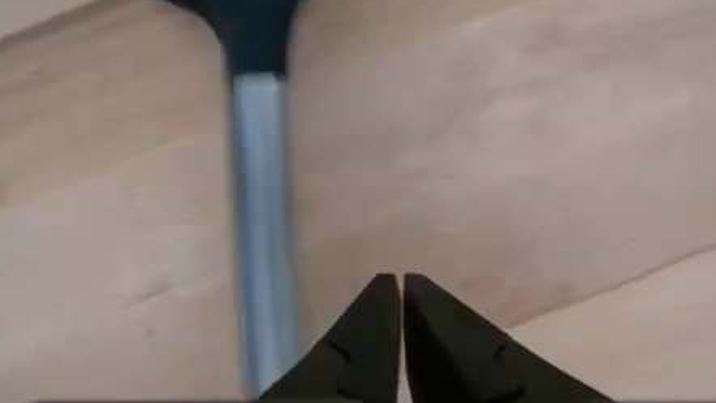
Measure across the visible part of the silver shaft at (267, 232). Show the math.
Actual size ≈ 1.5 cm
Opposite edges: (237, 234), (289, 231)
Size in the image = √((289 - 237)² + (234 - 231)²) = 52 px
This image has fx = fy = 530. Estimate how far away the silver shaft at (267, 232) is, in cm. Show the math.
Distance from the camera = focal length · actual size / size in the image = 530 · 1.5 / 52 = 15.3 cm
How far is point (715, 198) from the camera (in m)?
0.16
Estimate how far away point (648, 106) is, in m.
0.16
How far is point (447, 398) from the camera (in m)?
0.07
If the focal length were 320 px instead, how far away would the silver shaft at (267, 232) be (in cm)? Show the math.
Distance from the camera = focal length · actual size / size in the image = 320 · 1.5 / 52 = 9.2 cm
